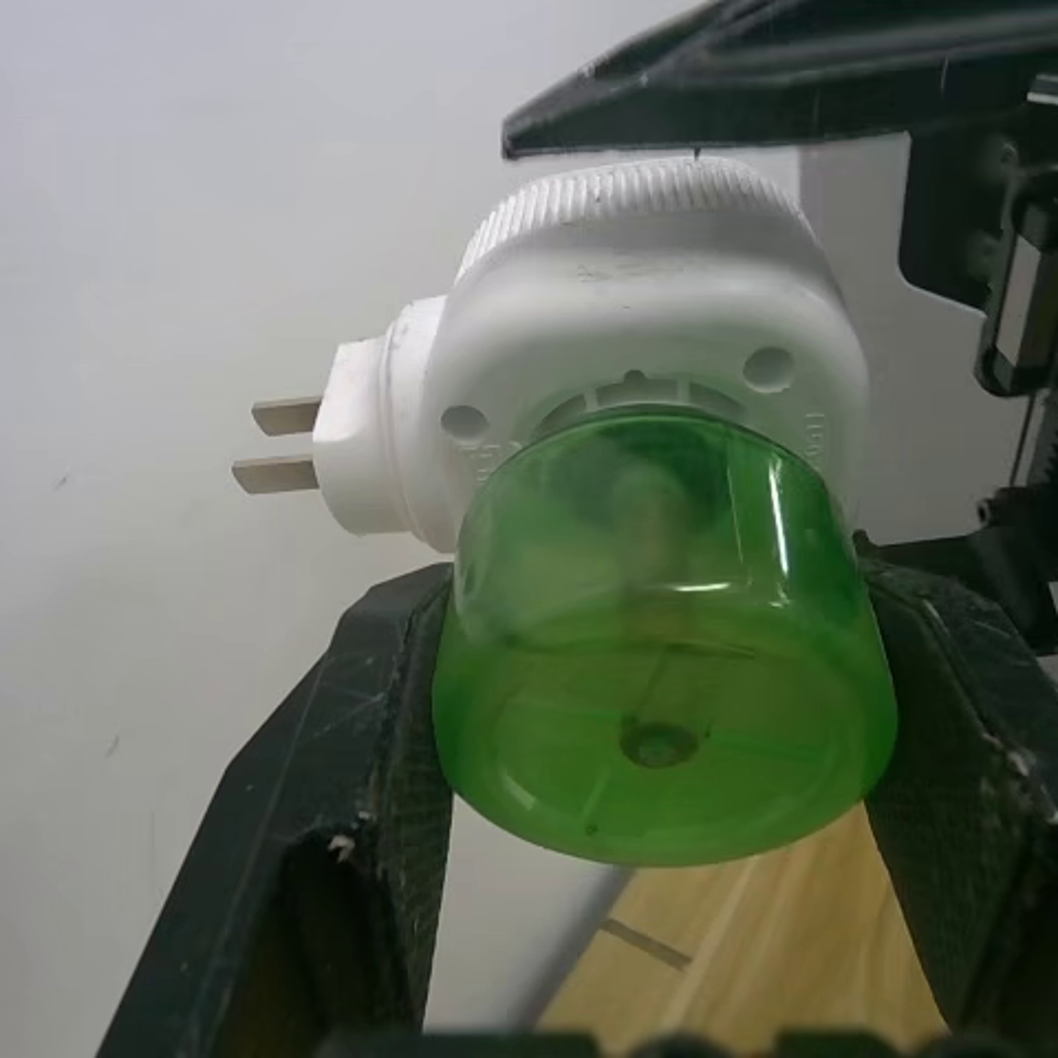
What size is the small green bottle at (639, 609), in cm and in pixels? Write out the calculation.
Physical size ≈ 4.4 cm
Edges: (595, 418), (699, 862)
Size in the image = √((699 - 595)² + (862 - 418)²) = 456 px
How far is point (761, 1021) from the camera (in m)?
0.339
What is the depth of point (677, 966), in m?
0.368
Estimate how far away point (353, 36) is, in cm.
24.0
